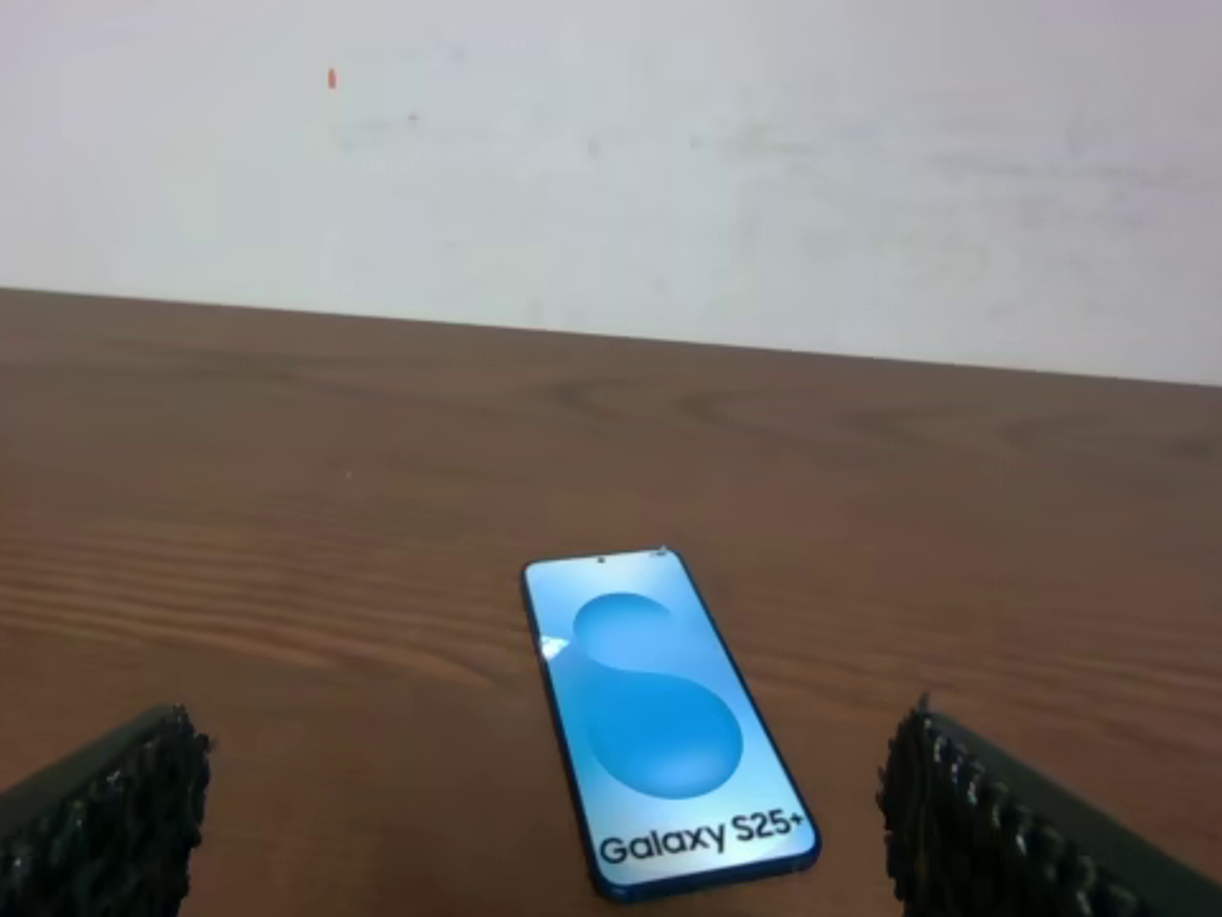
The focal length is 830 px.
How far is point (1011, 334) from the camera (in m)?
0.596
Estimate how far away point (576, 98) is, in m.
0.541
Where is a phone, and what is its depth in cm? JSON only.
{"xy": [691, 811], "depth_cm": 26.9}
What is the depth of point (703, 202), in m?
0.567
